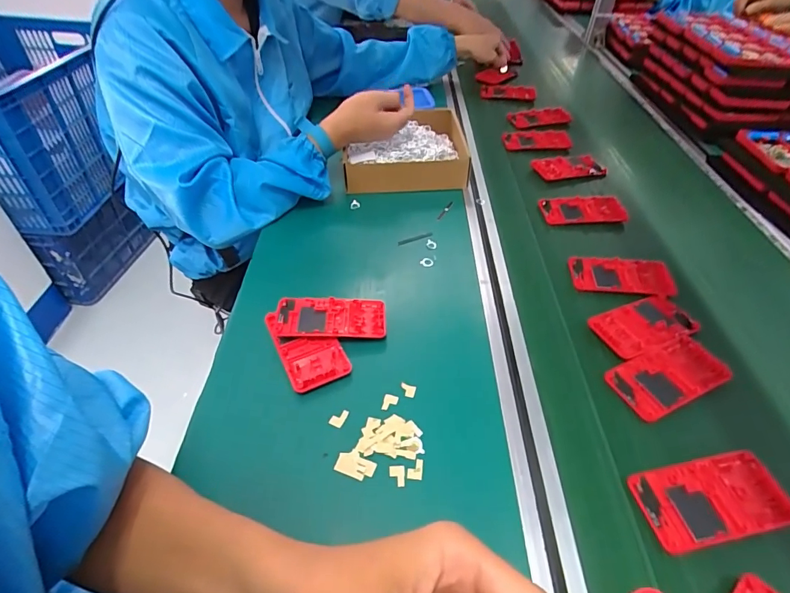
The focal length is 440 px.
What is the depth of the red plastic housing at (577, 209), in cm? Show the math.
Edge pixels: (540, 212), (624, 209)
Real size ≈ 13.0 cm
Size in the image = √((624 - 540)² + (212 - 209)²) = 84 px
Depth = focal length · real size / size in the image = 440 · 13.0 / 84 = 68.1 cm
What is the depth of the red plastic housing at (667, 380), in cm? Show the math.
Edge pixels: (623, 400), (711, 353)
Real size ≈ 10.5 cm
Size in the image = √((711 - 623)² + (400 - 353)²) = 100 px
Depth = focal length · real size / size in the image = 440 · 10.5 / 100 = 46.2 cm
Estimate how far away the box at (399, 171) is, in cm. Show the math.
Edge pixels: (343, 154), (468, 147)
Real size ≈ 21.8 cm
Size in the image = √((468 - 343)² + (154 - 147)²) = 125 px
Depth = focal length · real size / size in the image = 440 · 21.8 / 125 = 76.7 cm
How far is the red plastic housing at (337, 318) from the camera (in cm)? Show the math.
Edge pixels: (274, 315), (385, 318)
Real size ≈ 12.5 cm
Size in the image = √((385 - 274)² + (318 - 315)²) = 111 px
Depth = focal length · real size / size in the image = 440 · 12.5 / 111 = 49.5 cm
